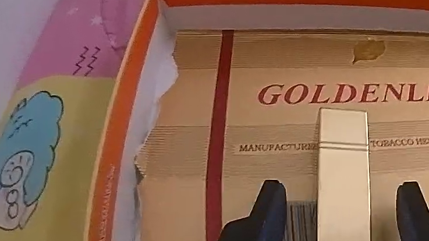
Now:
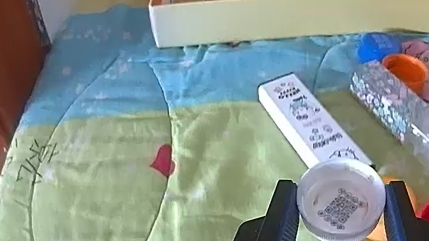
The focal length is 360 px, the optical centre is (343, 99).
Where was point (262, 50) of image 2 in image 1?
out of view
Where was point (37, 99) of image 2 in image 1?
out of view
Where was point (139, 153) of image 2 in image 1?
out of view
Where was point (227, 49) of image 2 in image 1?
out of view
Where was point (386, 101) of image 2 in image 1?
out of view
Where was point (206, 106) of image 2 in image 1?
out of view
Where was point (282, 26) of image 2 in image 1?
out of view
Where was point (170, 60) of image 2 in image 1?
out of view
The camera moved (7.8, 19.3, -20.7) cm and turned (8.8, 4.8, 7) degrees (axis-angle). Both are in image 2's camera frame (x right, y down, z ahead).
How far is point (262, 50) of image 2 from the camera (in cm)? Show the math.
Same point in image 1: out of view, so can't triangulate
Depth by eye: about 23.0 cm
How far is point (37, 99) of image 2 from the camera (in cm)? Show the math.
Same point in image 1: out of view, so can't triangulate
Depth by eye: about 17.6 cm
